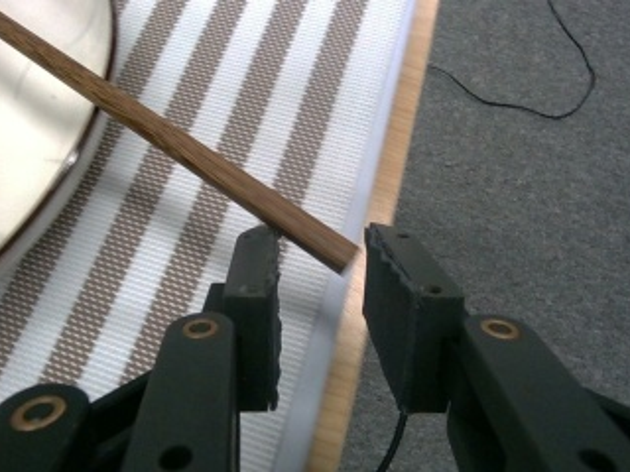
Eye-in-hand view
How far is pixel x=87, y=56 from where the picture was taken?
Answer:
Somewhere near 13.8 cm.
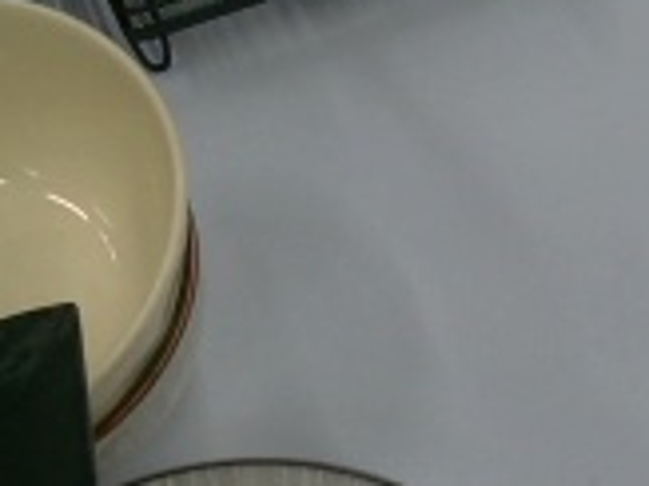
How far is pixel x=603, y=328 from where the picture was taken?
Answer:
Somewhere near 27.2 cm.
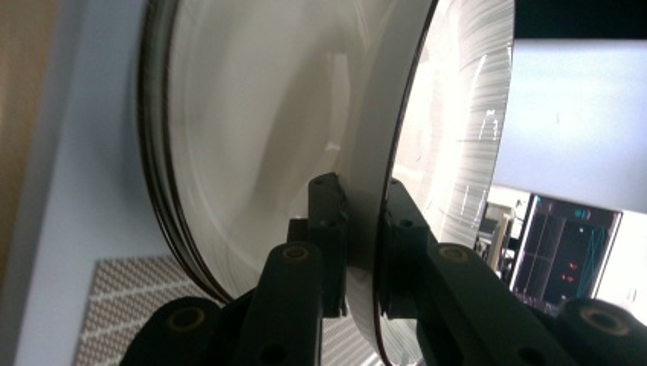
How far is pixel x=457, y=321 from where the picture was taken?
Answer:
Somewhere near 5.4 cm.
